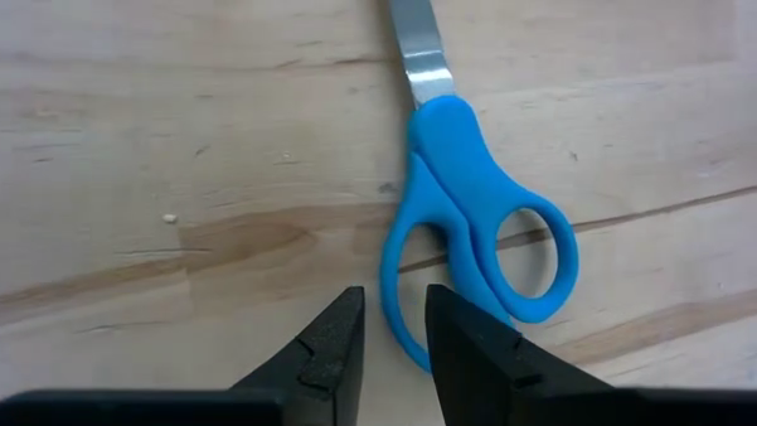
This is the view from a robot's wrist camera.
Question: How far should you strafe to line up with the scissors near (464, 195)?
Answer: right 1.7 centimeters

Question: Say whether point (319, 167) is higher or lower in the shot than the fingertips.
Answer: higher

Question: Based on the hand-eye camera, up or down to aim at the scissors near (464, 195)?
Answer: up

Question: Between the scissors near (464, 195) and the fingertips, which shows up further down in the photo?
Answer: the fingertips

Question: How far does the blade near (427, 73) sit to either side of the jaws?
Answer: right 0.7 centimeters

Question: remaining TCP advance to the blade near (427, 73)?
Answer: 1.3 centimeters

